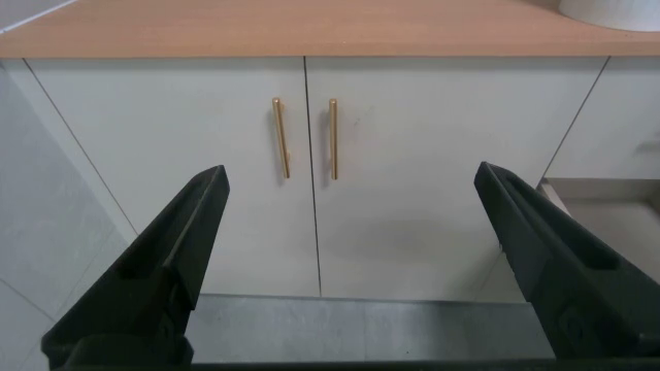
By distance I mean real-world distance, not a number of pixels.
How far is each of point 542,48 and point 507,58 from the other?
3.9 centimetres

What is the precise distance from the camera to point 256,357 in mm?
869

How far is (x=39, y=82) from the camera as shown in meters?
0.479

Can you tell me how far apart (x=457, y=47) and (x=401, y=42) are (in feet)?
0.226

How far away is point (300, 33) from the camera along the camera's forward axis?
42.5 cm

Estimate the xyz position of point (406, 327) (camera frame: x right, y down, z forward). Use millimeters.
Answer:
(216, 380, 920)

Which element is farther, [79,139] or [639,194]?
[639,194]

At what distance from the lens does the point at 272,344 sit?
0.892m

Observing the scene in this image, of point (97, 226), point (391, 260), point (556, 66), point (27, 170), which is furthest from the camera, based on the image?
point (391, 260)

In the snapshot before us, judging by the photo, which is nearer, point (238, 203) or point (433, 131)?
point (433, 131)

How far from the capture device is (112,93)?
483 millimetres

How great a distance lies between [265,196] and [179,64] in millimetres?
265

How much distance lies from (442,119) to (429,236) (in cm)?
29.0

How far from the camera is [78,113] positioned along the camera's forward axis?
1.669 feet

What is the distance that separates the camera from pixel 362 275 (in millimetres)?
809

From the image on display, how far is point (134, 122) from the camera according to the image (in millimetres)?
516

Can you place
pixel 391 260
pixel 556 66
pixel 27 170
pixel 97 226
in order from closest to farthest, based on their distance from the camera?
pixel 556 66 → pixel 27 170 → pixel 97 226 → pixel 391 260

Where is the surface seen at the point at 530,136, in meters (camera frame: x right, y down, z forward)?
(0.316, -0.081, 0.522)

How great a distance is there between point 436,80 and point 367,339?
705 mm

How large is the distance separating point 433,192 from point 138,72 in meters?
0.503

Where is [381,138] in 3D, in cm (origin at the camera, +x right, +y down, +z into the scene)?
(8.3, -7.9, 52.8)

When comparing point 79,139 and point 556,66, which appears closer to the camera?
point 556,66

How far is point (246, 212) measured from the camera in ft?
2.160
